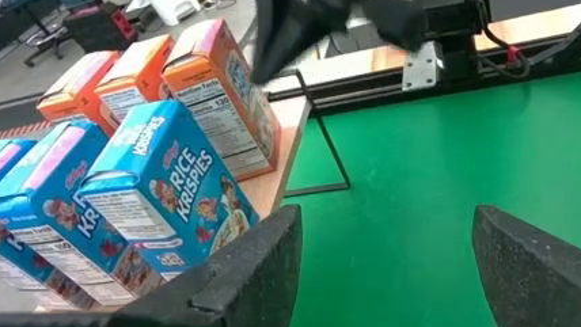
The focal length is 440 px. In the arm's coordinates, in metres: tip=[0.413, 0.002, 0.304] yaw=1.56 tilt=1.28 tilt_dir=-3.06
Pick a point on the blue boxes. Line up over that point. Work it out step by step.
Blue boxes: pixel (150, 204)
Spot straight below the gripper: below the picture
Gap right in the picture ≈ -0.139 m
Gap up in the picture ≈ 0.096 m
Picture right, in the arm's axes = (cos(yaw), sin(yaw)) = (cos(1.56), sin(1.56)) = (0.011, 1.000)
Picture up, in the arm's axes = (-sin(yaw), cos(yaw)) = (-1.000, 0.011)
Move = gap right · picture right + gap up · picture up = -0.139 · (0.011, 1.000) + 0.096 · (-1.000, 0.011) = (-0.098, -0.138) m
Goal = tip + move = (0.413, 0.002) + (-0.098, -0.138) = (0.315, -0.136) m
Length of the move = √((-0.098)² + (-0.138)²) = 0.169 m
Lined up before the move (within 0.02 m)? 0.169 ≥ 0.02, so no
